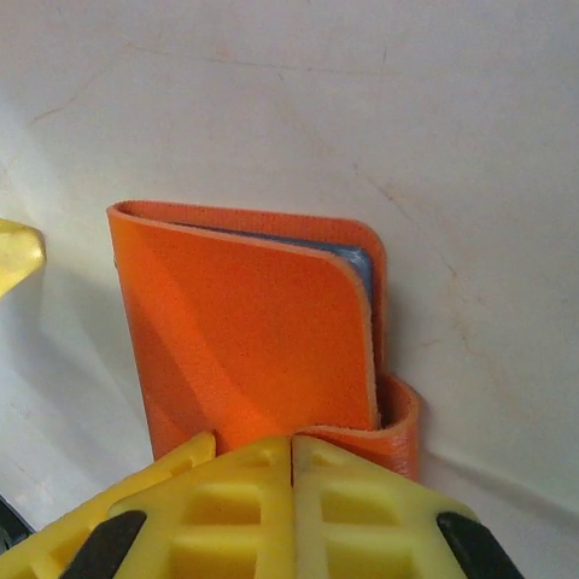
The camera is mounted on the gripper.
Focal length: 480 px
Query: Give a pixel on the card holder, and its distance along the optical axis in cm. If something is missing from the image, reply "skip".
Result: x=240, y=337, 10 cm
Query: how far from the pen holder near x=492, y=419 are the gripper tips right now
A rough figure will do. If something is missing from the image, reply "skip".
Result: skip
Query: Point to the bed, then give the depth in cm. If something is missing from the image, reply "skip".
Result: skip
